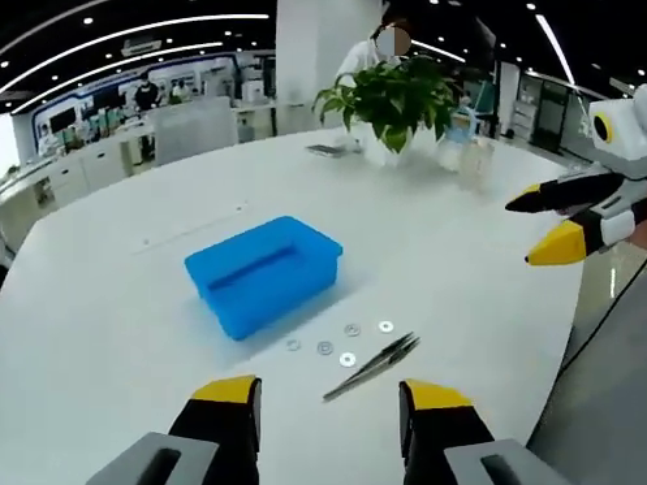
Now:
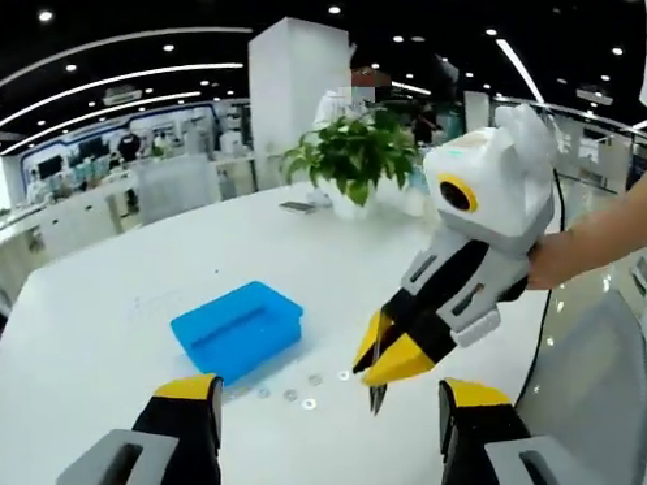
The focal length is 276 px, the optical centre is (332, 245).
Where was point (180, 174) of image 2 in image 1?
[199, 118]
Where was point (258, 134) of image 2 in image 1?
[281, 83]
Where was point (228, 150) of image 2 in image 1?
[249, 98]
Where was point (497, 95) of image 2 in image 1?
[529, 70]
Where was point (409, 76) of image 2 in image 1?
[440, 39]
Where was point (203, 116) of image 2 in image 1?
[224, 66]
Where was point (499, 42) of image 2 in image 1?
[538, 17]
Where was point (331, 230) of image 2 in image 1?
[361, 175]
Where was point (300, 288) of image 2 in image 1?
[332, 229]
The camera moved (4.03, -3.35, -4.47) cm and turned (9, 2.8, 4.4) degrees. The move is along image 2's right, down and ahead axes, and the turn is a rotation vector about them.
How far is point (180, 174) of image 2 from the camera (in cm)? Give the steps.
In image 1: (199, 118)
Lens distortion: too large to triangulate
Depth ≈ 149.7 cm
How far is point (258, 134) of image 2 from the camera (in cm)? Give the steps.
In image 1: (281, 83)
Lens distortion: too large to triangulate
Depth ≈ 352.3 cm
